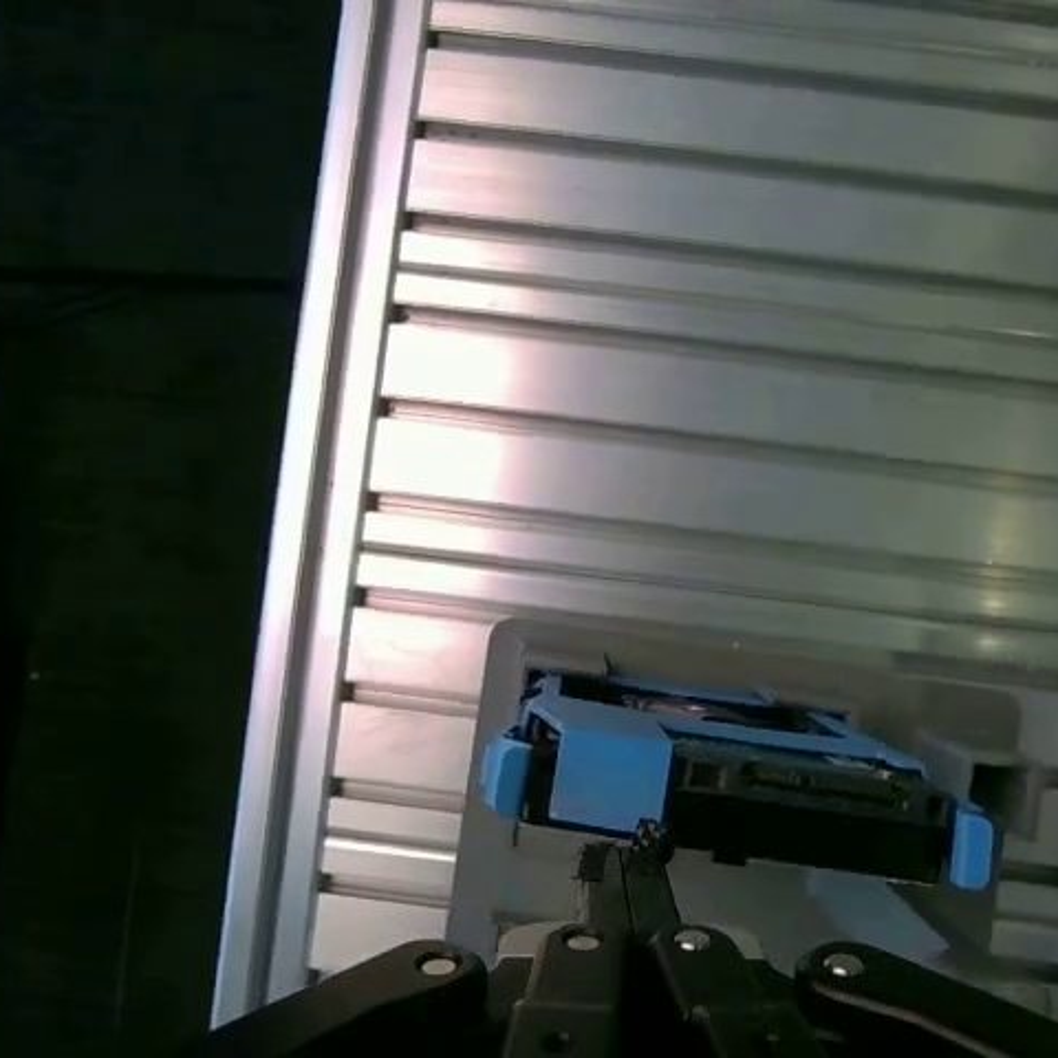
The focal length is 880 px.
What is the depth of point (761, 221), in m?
0.365
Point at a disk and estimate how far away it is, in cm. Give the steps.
Location: (737, 772)
Opposite edges: (494, 739), (994, 825)
Apparent size = √((994 - 494)² + (825 - 739)²) = 507 px
Actual size ≈ 11.4 cm
Depth = focal length · actual size / apparent size = 880 · 11.4 / 507 = 19.8 cm
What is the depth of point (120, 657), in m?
1.170
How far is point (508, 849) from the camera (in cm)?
34.8
